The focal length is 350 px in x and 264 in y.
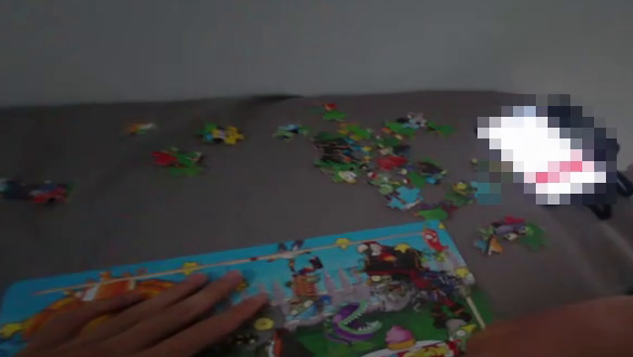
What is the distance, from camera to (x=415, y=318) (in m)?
0.218

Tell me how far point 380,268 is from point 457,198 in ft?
0.414

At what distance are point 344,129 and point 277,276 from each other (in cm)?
23.3

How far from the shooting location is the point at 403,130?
408 millimetres

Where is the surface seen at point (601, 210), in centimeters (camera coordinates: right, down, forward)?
(27.8, 3.1, 28.5)

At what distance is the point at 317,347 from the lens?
21.3 cm

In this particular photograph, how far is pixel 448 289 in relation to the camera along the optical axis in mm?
235

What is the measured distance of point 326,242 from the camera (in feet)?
0.945

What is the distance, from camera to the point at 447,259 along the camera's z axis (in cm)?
26.2

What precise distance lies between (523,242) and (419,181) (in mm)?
127

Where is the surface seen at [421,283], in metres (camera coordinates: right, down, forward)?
(0.075, 0.103, 0.244)

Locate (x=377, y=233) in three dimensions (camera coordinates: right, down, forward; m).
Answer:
(0.048, 0.059, 0.291)

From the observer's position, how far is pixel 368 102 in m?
0.452

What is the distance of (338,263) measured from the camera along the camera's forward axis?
26.9cm

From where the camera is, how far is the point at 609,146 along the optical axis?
0.970 feet
